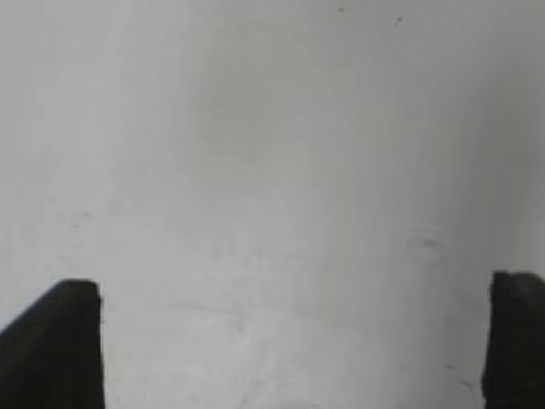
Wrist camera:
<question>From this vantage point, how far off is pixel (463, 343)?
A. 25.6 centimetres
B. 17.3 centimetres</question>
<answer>A</answer>
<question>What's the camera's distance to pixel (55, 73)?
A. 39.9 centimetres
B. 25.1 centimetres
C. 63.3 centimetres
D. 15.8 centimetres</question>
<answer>B</answer>
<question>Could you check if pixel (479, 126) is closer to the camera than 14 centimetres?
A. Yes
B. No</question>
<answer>B</answer>
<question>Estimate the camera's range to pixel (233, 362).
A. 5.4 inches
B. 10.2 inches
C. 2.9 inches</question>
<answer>B</answer>
